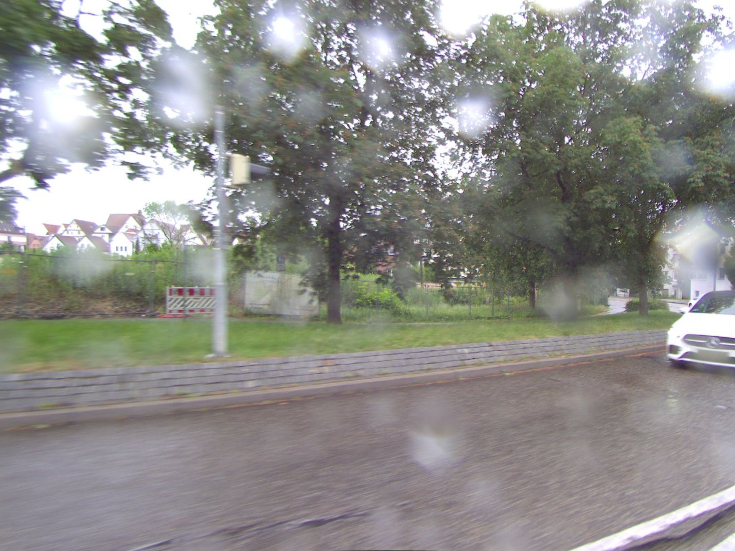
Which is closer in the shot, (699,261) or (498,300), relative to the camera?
(498,300)

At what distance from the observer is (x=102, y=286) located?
1703cm

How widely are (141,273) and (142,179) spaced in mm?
11029

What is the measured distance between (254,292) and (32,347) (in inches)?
516

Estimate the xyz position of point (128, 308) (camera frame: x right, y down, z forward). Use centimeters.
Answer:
(-866, 114, 1694)

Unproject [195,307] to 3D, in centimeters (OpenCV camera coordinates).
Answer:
(-641, 117, 1729)

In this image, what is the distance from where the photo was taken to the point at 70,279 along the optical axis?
15.9 m

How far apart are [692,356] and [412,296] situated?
96.3 feet

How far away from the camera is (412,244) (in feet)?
36.3

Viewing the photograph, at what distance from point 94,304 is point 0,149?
35.8 feet

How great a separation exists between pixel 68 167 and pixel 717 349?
1150 cm

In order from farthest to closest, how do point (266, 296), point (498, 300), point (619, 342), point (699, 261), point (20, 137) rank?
point (699, 261), point (498, 300), point (266, 296), point (619, 342), point (20, 137)

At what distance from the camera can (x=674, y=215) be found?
2307 cm

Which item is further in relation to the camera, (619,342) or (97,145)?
(619,342)

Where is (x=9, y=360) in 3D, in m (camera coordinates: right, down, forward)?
(-4.19, 0.96, 5.54)

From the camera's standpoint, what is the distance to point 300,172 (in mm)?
10640

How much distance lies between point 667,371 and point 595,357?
5.17 feet

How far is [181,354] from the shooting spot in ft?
20.3

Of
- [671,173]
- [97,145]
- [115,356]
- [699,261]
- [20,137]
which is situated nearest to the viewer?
[115,356]

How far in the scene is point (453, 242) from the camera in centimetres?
1123

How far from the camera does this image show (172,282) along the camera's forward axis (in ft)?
55.0

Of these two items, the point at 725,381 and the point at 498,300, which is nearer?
the point at 725,381

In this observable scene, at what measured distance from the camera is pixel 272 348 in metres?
6.96
